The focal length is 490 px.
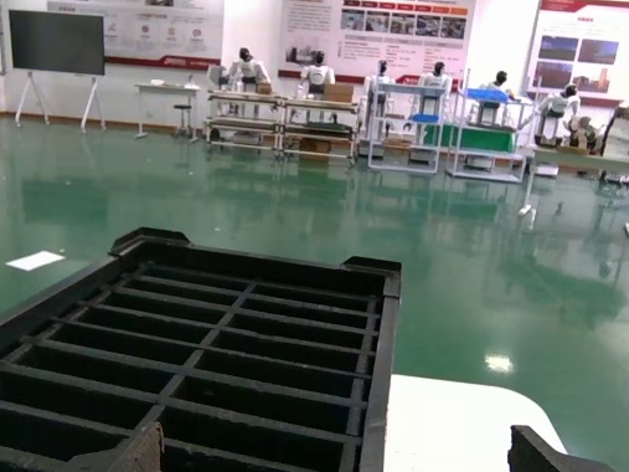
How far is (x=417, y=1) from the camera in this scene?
837.8cm

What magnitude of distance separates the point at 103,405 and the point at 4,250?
3017mm

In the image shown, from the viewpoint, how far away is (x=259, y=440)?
13.37 inches

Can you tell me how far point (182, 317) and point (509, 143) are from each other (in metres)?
7.642

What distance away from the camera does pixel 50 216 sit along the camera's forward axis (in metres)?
3.559

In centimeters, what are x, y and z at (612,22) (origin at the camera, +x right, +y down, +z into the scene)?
(509.9, -364.6, 826.1)

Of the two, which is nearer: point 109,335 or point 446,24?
point 109,335

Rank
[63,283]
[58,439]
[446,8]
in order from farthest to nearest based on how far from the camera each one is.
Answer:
[446,8], [63,283], [58,439]

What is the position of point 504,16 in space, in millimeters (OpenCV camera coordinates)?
(3294, -3804, 8372)

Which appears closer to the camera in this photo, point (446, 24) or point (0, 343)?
point (0, 343)

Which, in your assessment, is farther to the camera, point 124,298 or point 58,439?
point 124,298

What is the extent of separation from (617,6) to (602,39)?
0.543 m

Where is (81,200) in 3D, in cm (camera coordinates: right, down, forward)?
(-199.6, -30.2, 410.6)

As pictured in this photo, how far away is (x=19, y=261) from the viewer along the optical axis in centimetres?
270.9

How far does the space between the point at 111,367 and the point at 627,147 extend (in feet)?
17.054

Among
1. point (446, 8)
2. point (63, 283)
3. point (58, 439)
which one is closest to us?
point (58, 439)

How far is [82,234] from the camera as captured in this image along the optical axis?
3.258 metres

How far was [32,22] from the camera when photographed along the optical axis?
25.032 ft

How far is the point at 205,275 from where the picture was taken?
58.3cm

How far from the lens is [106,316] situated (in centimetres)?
47.9

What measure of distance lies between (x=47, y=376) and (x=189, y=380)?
108 mm

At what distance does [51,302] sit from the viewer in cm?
44.6

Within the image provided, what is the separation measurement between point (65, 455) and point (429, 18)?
9290 mm
